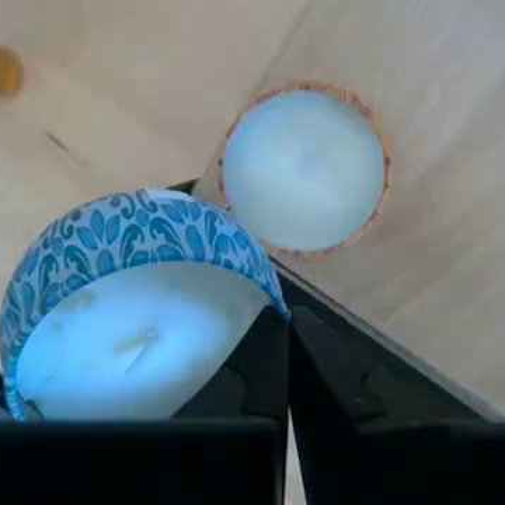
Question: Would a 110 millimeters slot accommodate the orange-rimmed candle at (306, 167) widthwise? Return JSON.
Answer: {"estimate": true}

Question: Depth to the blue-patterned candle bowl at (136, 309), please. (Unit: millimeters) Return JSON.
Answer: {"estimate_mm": 105}

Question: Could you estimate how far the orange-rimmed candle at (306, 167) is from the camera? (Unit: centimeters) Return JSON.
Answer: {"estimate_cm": 16.1}

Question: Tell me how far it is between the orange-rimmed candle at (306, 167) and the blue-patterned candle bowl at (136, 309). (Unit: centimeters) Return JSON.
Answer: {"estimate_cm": 8.4}

